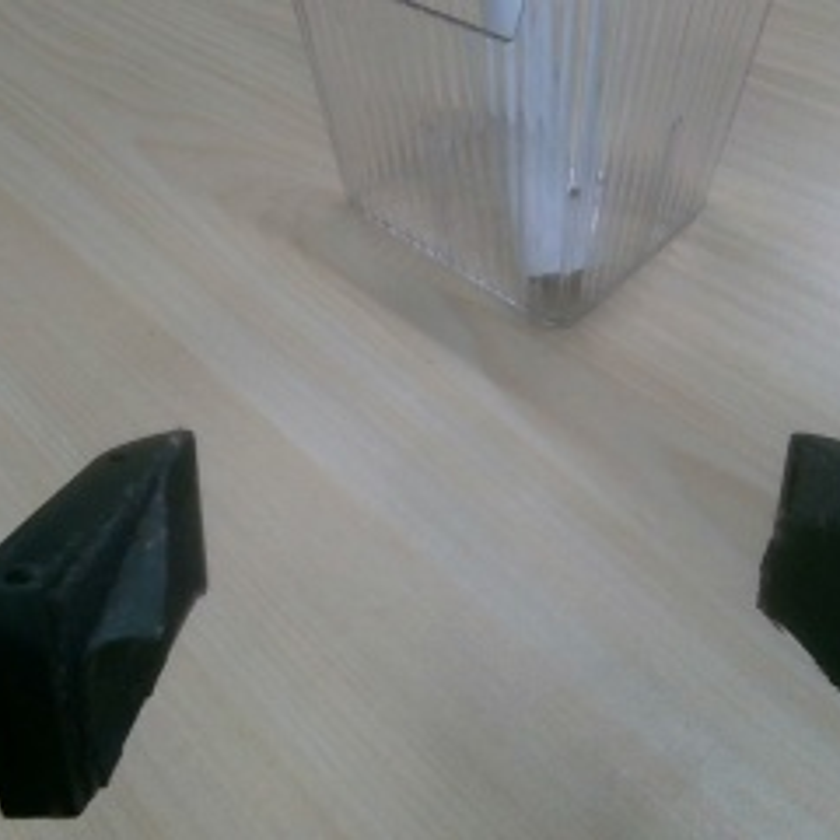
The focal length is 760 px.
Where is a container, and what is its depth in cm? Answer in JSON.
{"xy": [526, 113], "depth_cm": 17.5}
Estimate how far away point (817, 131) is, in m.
0.27
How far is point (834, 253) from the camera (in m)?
0.23
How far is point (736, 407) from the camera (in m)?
0.21
